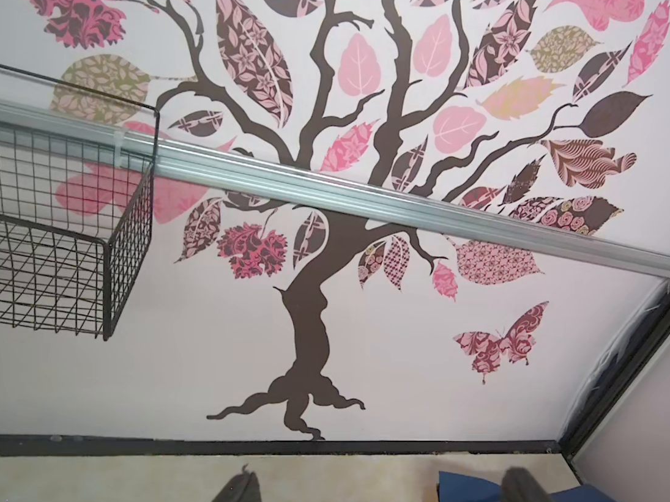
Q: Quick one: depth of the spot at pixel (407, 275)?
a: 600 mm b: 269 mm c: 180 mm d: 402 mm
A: a: 600 mm
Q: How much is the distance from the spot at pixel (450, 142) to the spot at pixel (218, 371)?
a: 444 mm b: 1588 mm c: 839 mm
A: a: 444 mm
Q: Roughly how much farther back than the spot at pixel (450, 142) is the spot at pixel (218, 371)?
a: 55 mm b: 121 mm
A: b: 121 mm
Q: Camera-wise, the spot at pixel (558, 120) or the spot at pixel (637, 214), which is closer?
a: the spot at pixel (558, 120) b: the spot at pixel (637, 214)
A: a: the spot at pixel (558, 120)
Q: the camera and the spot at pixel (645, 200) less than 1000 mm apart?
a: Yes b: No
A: a: Yes
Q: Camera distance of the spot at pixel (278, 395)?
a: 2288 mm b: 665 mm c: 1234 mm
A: b: 665 mm
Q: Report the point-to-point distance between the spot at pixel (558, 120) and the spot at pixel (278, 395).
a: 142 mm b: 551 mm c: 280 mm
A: b: 551 mm
